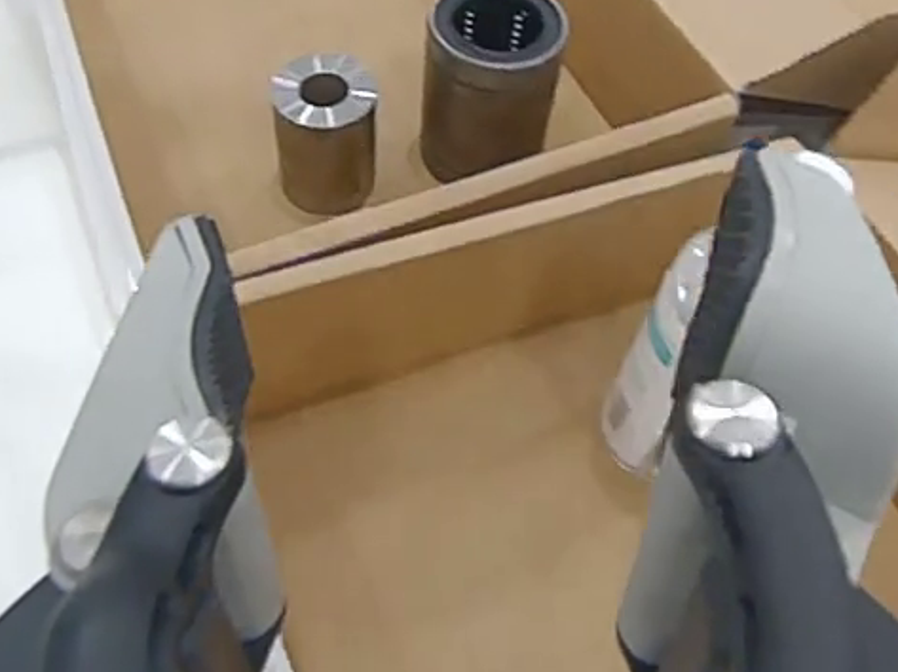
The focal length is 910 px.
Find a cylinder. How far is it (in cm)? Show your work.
Location: (496, 37)
Edge pixels: (424, 76), (556, 85)
Apparent size = √((556 − 424)² + (85 − 76)²) = 132 px
Actual size ≈ 4.9 cm
Distance = focal length × actual size / apparent size = 910 × 4.9 / 132 = 33.8 cm
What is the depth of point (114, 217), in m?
0.236
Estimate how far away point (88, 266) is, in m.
0.339
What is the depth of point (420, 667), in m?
0.266
